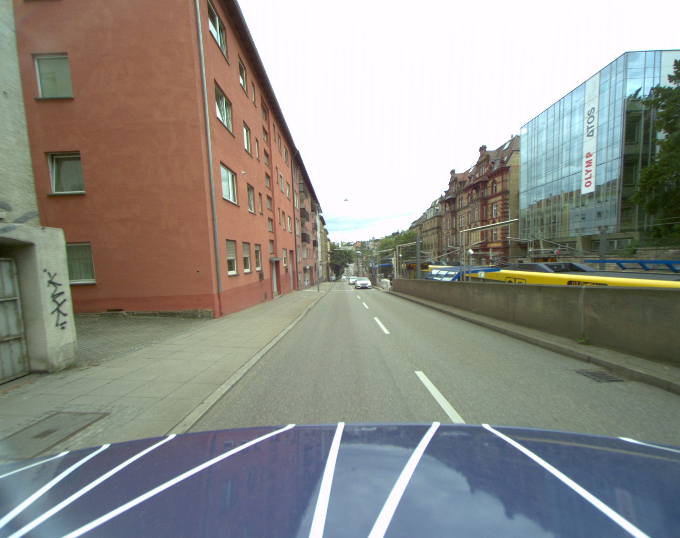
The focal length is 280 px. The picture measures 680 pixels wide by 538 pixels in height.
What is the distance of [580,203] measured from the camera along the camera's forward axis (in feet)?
93.9

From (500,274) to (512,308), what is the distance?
7.11 m

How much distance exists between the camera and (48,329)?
408 centimetres

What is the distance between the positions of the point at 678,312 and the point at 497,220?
45.3 meters

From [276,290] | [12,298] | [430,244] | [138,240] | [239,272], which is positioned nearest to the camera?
[12,298]

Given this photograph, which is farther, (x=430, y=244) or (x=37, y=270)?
(x=430, y=244)

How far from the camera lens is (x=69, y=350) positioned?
4.35 m

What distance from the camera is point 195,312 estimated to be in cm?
933

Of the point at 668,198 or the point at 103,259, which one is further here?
the point at 668,198

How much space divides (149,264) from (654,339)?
12.0 meters

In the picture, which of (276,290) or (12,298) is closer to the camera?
(12,298)

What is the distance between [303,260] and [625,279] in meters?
26.5

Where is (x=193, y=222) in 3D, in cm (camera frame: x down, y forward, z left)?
(-147, 924, 478)

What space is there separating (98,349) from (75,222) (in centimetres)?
544

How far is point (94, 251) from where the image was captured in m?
9.19

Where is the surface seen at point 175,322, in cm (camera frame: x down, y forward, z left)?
(176, 925, 544)

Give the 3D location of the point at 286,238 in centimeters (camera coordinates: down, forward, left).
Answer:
(-238, 2258, 427)

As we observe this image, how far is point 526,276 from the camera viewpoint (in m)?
11.6

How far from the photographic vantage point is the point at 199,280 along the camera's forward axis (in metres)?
9.32

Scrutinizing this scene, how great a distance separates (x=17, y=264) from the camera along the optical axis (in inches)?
153

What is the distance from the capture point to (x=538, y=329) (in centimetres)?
630

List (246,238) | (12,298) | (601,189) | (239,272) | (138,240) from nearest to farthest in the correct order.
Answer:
(12,298), (138,240), (239,272), (246,238), (601,189)

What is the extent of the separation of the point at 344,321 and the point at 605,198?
28.9 meters
